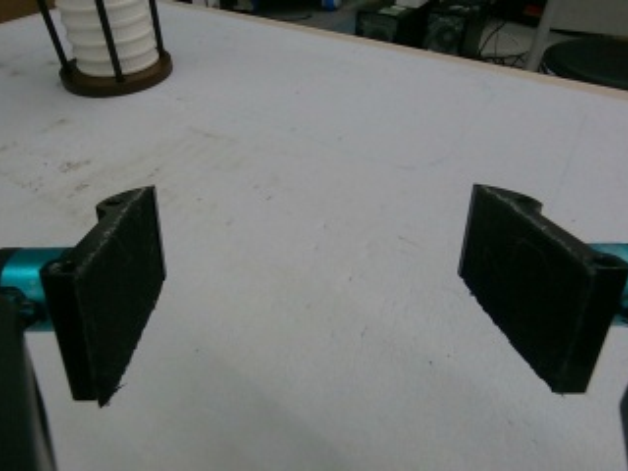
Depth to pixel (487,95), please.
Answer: Seen from the camera, pixel (487,95) lies at a depth of 0.381 m.
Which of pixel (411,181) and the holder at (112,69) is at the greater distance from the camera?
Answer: Of pixel (411,181) and the holder at (112,69), the more remote from the camera is the holder at (112,69).
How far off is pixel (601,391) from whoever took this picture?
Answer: In this image, the depth of pixel (601,391) is roughly 0.181 m.
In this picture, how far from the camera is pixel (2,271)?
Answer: From the viewpoint of this photo, pixel (2,271) is 0.074 m away.
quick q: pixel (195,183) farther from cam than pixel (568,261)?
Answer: yep
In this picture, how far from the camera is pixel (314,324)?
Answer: Measured from the camera, pixel (314,324) is 0.198 m away.
